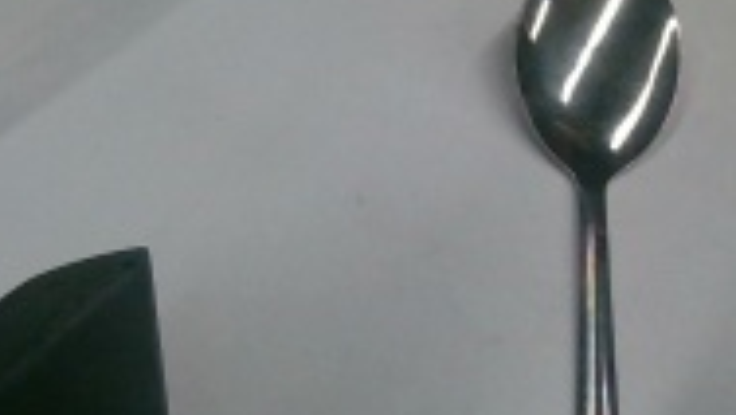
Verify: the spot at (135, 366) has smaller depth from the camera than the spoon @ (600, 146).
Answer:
Yes.
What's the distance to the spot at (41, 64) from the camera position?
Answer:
193 millimeters.
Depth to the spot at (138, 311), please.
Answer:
81 millimeters.
